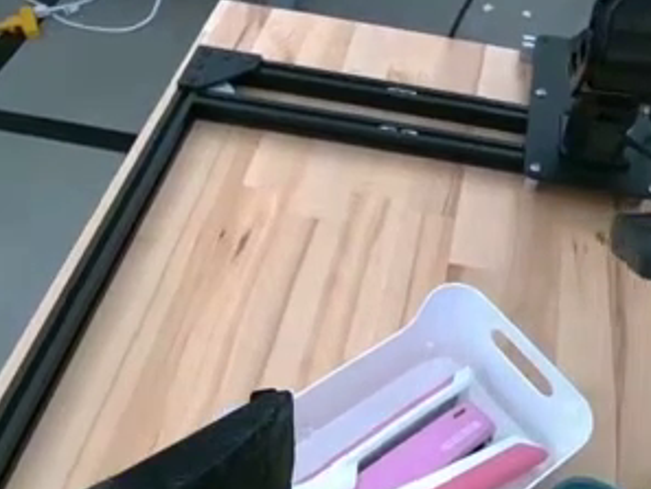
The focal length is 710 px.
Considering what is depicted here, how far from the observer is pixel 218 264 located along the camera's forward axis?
584 millimetres

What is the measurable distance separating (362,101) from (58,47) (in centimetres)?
174.9

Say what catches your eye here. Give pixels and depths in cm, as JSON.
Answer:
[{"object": "white bin", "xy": [441, 450], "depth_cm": 43.5}, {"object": "pink stapler", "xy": [417, 485], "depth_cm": 42.2}]

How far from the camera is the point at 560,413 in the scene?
1.381 ft

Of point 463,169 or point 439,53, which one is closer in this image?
point 463,169

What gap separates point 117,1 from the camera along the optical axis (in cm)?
236.1

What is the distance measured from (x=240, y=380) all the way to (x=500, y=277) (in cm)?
21.9

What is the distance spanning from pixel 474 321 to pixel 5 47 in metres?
2.078

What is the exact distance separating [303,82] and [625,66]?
0.998 ft

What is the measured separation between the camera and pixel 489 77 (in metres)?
0.726

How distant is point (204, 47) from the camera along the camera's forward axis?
0.729 metres

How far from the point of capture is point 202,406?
0.503 metres

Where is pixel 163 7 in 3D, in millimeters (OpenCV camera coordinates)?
(-471, -711, 2337)

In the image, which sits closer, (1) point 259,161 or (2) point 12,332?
(1) point 259,161

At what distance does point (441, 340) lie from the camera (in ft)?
1.587

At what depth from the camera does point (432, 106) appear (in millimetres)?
679

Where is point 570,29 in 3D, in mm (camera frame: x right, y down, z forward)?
(794, -696, 2246)
